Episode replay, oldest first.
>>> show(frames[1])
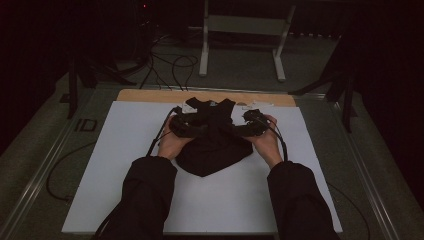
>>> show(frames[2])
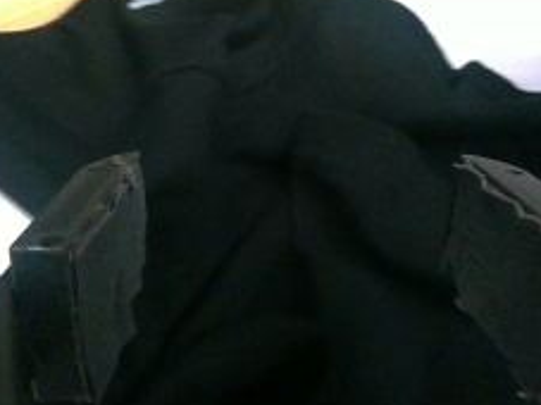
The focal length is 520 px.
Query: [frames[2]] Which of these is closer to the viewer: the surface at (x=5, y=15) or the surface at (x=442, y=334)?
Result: surface at (x=442, y=334)
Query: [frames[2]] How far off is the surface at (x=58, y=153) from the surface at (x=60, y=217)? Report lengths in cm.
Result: 13.1
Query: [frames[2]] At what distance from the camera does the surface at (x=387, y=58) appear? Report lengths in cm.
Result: 19.0
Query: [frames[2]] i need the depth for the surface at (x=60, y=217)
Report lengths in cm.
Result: 7.6
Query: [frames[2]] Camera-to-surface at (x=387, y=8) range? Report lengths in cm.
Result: 20.7
